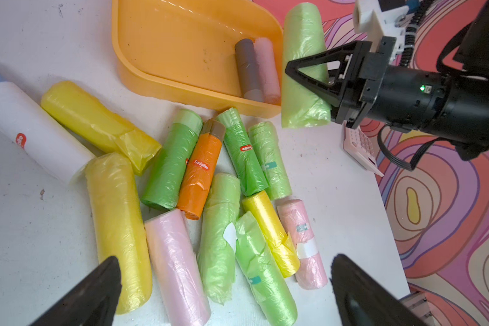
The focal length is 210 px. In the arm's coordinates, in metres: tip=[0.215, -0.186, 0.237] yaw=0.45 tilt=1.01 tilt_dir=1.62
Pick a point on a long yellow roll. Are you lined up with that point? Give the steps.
Long yellow roll: at (111, 181)
Spot straight below the gripper: (135, 258)
Gap right in the picture ≈ -0.040 m
Gap up in the picture ≈ 0.076 m
Picture right, in the arm's axes = (cos(yaw), sin(yaw)) = (cos(0.45), sin(0.45)) = (0.900, 0.435)
Picture up, in the arm's axes = (-sin(yaw), cos(yaw)) = (-0.435, 0.900)
Move = gap right · picture right + gap up · picture up = -0.040 · (0.900, 0.435) + 0.076 · (-0.435, 0.900) = (-0.069, 0.051) m
Target = tip + move = (0.215, -0.186) + (-0.069, 0.051) = (0.146, -0.135) m
Distance to move = √((-0.069)² + 0.051²) = 0.086 m
Lined up (within 0.02 m)? 0.086 ≥ 0.02, so no
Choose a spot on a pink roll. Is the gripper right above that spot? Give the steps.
Pink roll: at (170, 247)
Spot straight below the gripper: (135, 258)
Gap right in the picture ≈ 0.037 m
Gap up in the picture ≈ 0.011 m
Picture right, in the arm's axes = (cos(yaw), sin(yaw)) = (cos(0.45), sin(0.45)) = (0.900, 0.435)
Picture up, in the arm's axes = (-sin(yaw), cos(yaw)) = (-0.435, 0.900)
Move = gap right · picture right + gap up · picture up = 0.037 · (0.900, 0.435) + 0.011 · (-0.435, 0.900) = (0.029, 0.026) m
Target = tip + move = (0.215, -0.186) + (0.029, 0.026) = (0.244, -0.160) m
Distance to move = √(0.029² + 0.026²) = 0.039 m
Lined up (within 0.02 m)? 0.039 ≥ 0.02, so no
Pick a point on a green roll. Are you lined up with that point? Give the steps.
Green roll: at (221, 210)
Spot straight below the gripper: (135, 258)
Gap right in the picture ≈ 0.105 m
Gap up in the picture ≈ 0.057 m
Picture right, in the arm's axes = (cos(yaw), sin(yaw)) = (cos(0.45), sin(0.45)) = (0.900, 0.435)
Picture up, in the arm's axes = (-sin(yaw), cos(yaw)) = (-0.435, 0.900)
Move = gap right · picture right + gap up · picture up = 0.105 · (0.900, 0.435) + 0.057 · (-0.435, 0.900) = (0.070, 0.097) m
Target = tip + move = (0.215, -0.186) + (0.070, 0.097) = (0.285, -0.089) m
Distance to move = √(0.070² + 0.097²) = 0.120 m
Lined up (within 0.02 m)? 0.120 ≥ 0.02, so no
